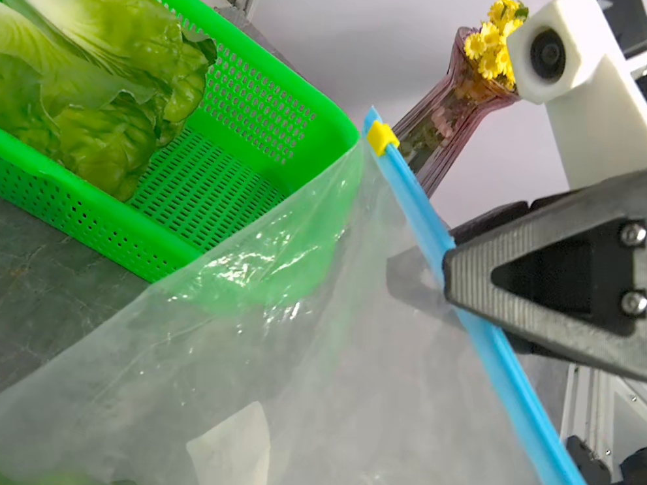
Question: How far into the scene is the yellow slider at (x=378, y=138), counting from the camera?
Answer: That's 17.9 centimeters.

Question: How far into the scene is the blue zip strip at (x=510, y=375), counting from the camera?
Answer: That's 12.2 centimeters.

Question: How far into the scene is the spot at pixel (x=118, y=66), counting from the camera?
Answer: That's 38.5 centimeters.

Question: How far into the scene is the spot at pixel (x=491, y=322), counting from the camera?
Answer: That's 12.3 centimeters.

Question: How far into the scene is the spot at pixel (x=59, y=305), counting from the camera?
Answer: That's 33.5 centimeters.

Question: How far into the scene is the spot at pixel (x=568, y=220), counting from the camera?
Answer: That's 12.2 centimeters.

